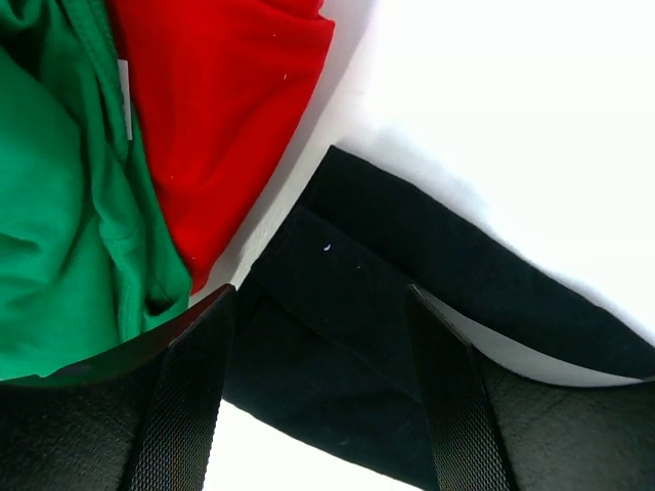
(1) Please tell me the depth of the red t-shirt at column 226, row 114 as seen from the camera. Use cm.
Solution: 15.3
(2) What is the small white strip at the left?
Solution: A tag on the fabric
(3) What's the range from the camera to the surface at column 143, row 296? Use cm.
Solution: 17.0
(4) Length of the straight line joining the surface at column 139, row 234 and the red t-shirt at column 226, row 114? Use cm.
Solution: 5.8
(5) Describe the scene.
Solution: Green, red and black pieces of cloth, possibly clothing, lie on a white surface. The green and red ones are bunched together at the upper left, while the black one stretches across the lower middle and right. Two dark, textured gripper fingers reach in from the bottom edge.
(6) In three-dimensional space, how far apart are the surface at column 197, row 165 and the surface at column 204, row 444? Use cm.
Solution: 10.6
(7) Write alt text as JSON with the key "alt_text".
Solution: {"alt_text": "Two dark gripper fingers above green, red and black fabric on a white surface"}
